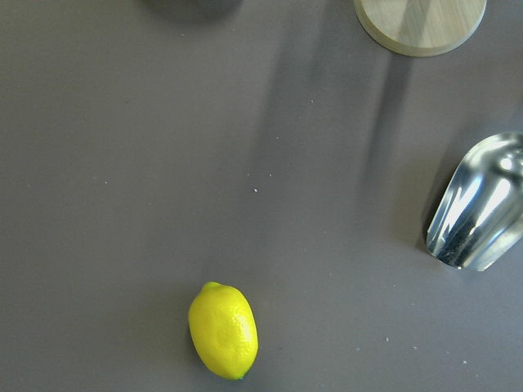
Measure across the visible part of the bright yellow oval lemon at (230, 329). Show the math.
True span ≈ 6.1 cm
Endpoints: (191, 337), (255, 324)
Span in the image = √((255 - 191)² + (337 - 324)²) = 65 px
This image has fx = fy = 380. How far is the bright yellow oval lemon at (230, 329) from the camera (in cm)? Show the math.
Depth = focal length × true span / span in the image = 380 × 6.1 / 65 = 35.7 cm
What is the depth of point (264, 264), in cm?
40.9
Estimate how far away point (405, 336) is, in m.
0.396
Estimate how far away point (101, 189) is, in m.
0.424
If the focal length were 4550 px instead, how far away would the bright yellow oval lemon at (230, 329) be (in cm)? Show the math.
Depth = focal length × true span / span in the image = 4550 × 6.1 / 65 = 427.0 cm
